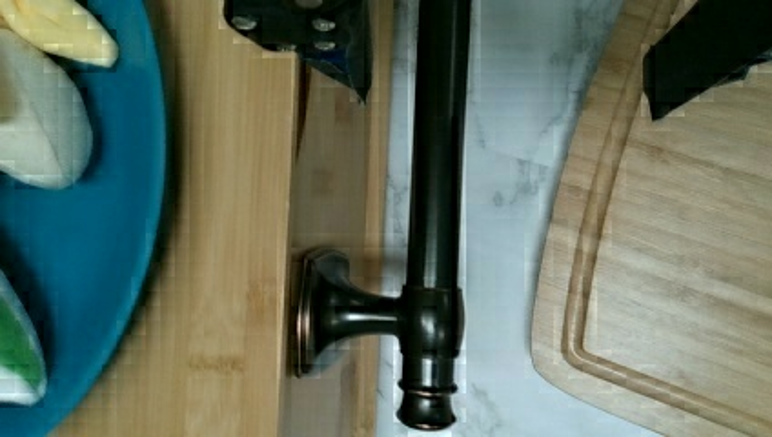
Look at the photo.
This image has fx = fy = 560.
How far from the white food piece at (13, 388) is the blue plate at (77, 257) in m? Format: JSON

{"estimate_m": 0.050}

